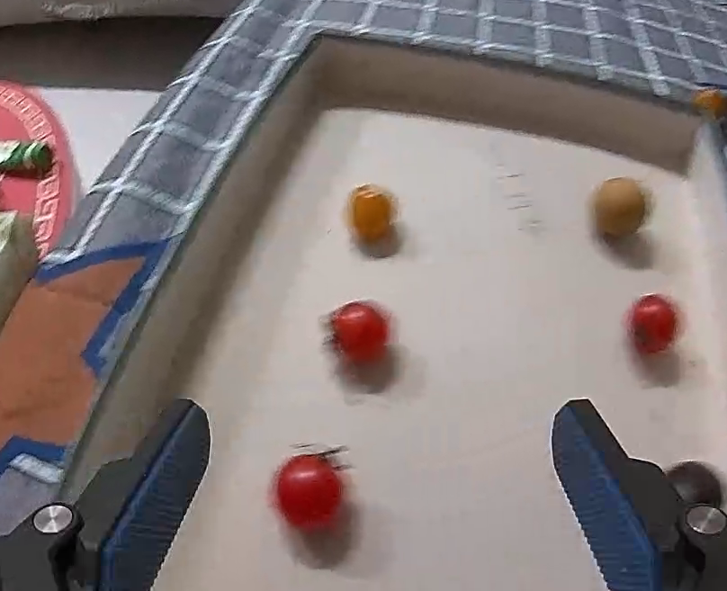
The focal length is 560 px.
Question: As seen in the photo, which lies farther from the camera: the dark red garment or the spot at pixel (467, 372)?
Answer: I can't find the dark red garment in this picture.

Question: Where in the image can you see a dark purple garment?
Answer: I can't spot any dark purple garment.

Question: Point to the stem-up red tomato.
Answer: (308, 491)

